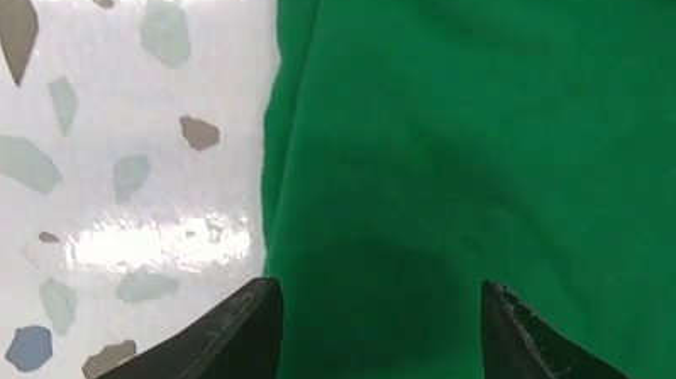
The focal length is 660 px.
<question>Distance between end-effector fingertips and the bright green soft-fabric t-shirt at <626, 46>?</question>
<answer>roughly 89 millimetres</answer>
